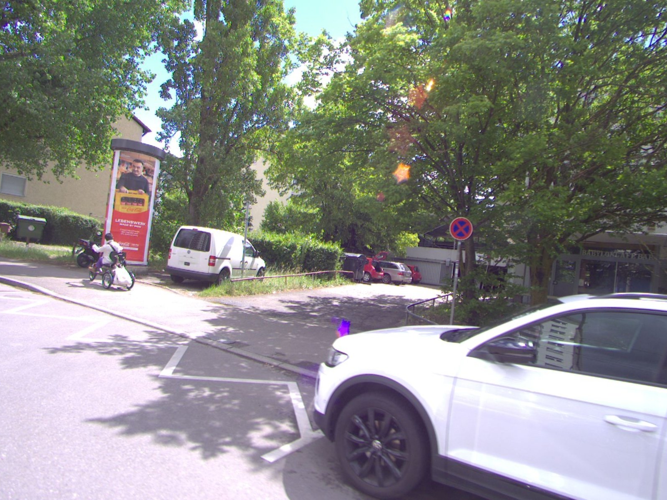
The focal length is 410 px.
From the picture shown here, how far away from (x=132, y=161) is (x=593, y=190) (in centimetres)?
1305

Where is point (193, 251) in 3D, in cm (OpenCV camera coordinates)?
(-421, 6, 1270)

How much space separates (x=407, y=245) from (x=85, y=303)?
85.1ft

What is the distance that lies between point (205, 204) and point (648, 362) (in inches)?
647

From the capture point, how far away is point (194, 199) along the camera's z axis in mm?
17553

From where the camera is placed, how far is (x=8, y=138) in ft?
69.4

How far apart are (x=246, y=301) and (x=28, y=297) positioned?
486cm

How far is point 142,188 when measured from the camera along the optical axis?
45.3ft

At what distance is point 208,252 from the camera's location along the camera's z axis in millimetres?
12644

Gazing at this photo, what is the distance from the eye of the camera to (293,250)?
1884 centimetres

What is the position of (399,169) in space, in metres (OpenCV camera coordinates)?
(1.03, -1.21, 6.42)

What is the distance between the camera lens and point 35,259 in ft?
49.0

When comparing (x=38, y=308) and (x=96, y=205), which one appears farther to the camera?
(x=96, y=205)

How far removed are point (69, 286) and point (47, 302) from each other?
1.99m

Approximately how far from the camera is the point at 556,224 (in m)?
7.97

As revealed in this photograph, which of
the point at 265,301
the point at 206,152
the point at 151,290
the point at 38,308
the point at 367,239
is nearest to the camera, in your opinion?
the point at 38,308

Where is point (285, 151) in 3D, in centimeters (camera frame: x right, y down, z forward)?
(-85, -169, 746)

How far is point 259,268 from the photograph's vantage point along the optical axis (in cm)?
1551

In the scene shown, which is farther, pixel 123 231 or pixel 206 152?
pixel 206 152

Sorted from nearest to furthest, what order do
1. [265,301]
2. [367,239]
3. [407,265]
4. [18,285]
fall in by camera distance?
[18,285] → [265,301] → [367,239] → [407,265]

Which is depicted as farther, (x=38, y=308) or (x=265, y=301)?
(x=265, y=301)

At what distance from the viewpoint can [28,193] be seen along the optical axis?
30.2 m

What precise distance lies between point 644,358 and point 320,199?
77.1ft
